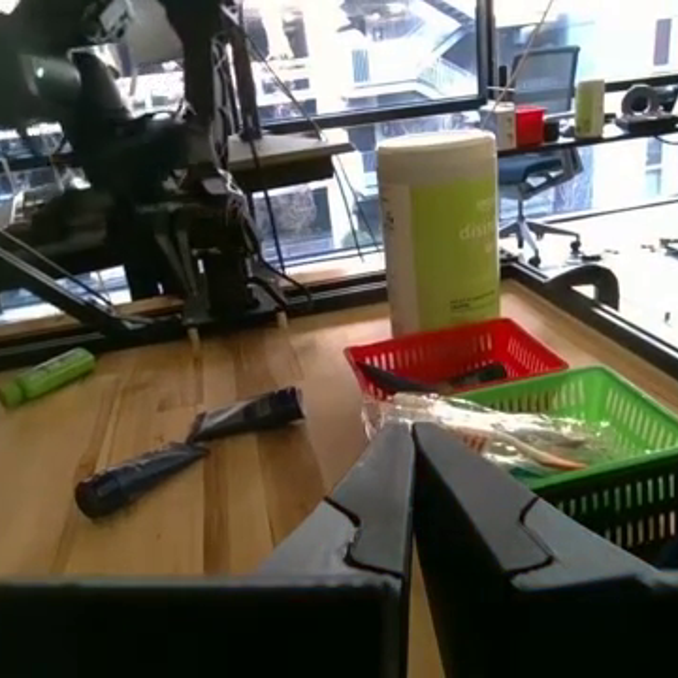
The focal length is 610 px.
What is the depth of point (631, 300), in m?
2.89
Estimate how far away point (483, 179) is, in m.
0.51
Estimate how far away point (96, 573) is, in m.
0.38
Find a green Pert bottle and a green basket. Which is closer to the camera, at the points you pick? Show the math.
Green Pert bottle: at (74, 364), depth: about 65.0 cm
Green basket: at (584, 394), depth: about 44.5 cm
Compare the depths: 44.5 < 65.0
Closer: green basket
